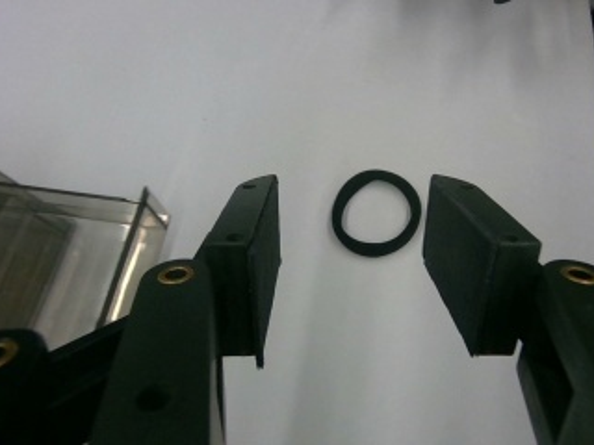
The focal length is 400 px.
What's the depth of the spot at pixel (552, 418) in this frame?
0.061 m.
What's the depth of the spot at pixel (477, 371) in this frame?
0.174 m.
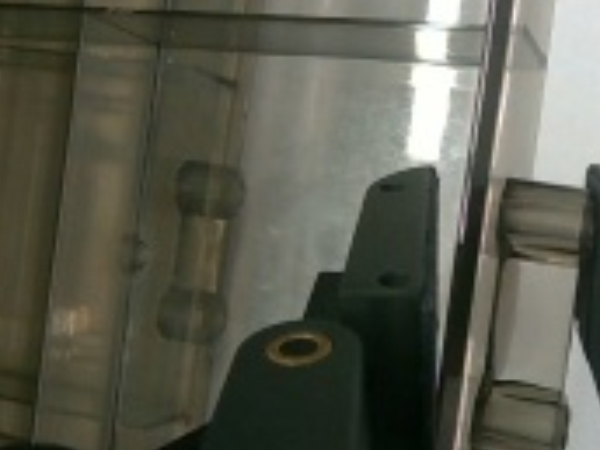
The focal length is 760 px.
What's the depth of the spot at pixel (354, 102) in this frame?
0.166 m.
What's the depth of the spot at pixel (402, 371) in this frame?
0.081 m.
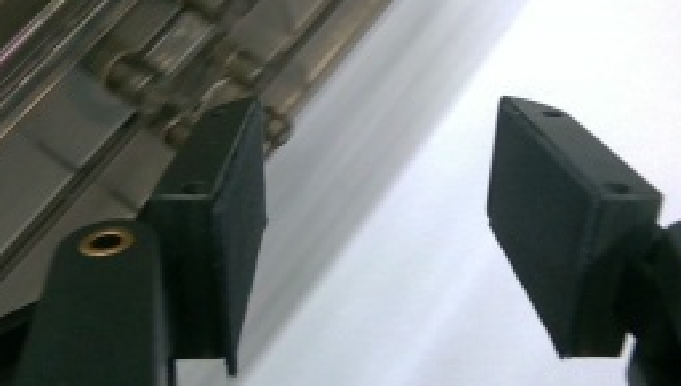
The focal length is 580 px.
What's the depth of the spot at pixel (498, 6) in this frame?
0.223 m.
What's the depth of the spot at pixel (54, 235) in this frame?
0.142 m.
